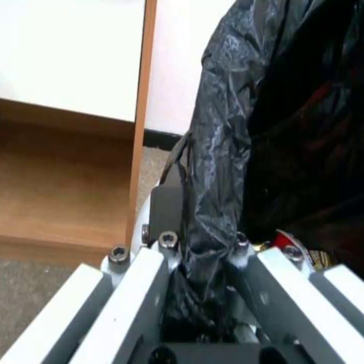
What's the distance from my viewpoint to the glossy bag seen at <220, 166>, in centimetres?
9.5
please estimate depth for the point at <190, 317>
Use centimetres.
9.1
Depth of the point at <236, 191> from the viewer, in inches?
3.9
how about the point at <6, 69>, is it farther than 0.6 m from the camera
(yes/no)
no
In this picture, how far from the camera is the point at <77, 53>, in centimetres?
28.4
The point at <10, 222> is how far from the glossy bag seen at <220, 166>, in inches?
18.6
